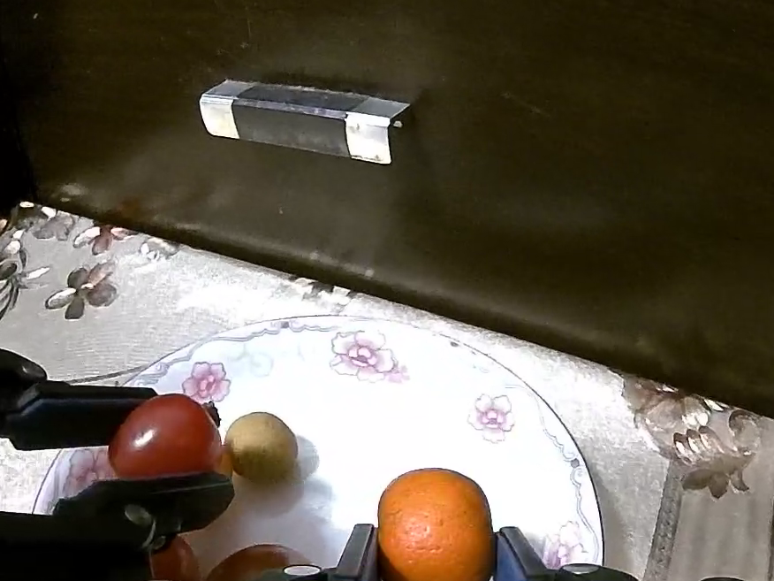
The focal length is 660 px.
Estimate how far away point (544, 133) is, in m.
0.217
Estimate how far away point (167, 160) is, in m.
0.294
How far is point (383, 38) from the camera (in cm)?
21.4
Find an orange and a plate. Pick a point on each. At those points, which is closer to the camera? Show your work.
Orange: pixel (436, 538), depth ≈ 13.1 cm
Plate: pixel (432, 379), depth ≈ 24.1 cm
Comparison: 13.1 < 24.1
Closer to the camera: orange
